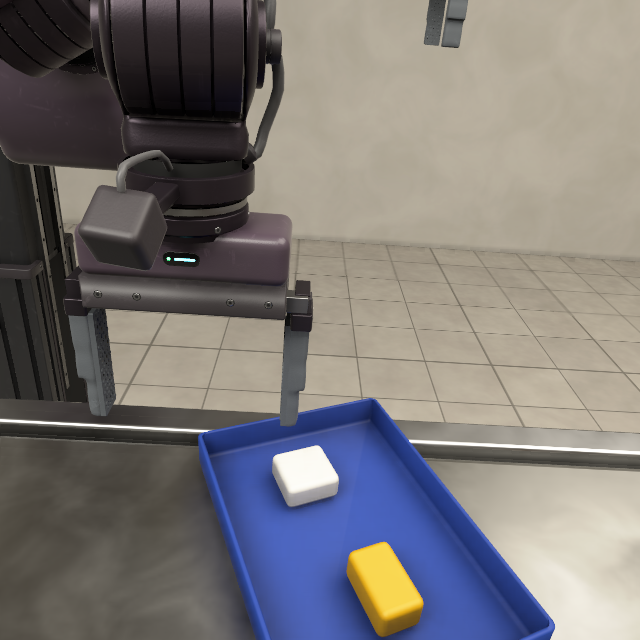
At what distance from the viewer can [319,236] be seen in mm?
3731

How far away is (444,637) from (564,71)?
3671 millimetres

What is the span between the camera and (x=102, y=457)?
0.39 meters

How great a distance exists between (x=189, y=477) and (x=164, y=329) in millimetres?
2220

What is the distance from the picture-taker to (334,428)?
42.8 cm

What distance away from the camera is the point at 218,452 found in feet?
1.29

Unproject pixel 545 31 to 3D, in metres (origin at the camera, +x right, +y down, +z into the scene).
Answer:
(1.297, -1.660, 3.168)

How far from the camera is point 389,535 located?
344 mm

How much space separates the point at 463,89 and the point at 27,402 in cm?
339.9

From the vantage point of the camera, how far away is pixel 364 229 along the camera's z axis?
3710 mm

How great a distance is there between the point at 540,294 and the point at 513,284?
0.17 meters

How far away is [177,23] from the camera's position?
229mm

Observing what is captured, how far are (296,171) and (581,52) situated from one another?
1814mm

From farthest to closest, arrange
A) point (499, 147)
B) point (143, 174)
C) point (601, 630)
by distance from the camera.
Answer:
point (499, 147) > point (601, 630) > point (143, 174)

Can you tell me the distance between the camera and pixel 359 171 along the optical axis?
3.53 metres

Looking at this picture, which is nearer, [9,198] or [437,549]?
[437,549]

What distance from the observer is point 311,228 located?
12.154 ft

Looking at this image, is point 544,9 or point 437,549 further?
point 544,9

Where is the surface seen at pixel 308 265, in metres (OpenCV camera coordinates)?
(-0.069, -0.329, 3.329)

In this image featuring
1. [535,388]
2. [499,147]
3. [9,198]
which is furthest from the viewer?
[499,147]

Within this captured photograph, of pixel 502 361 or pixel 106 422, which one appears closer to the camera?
pixel 106 422

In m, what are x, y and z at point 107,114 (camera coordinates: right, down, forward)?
(-0.245, -0.237, 0.635)

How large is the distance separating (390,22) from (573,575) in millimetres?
3373
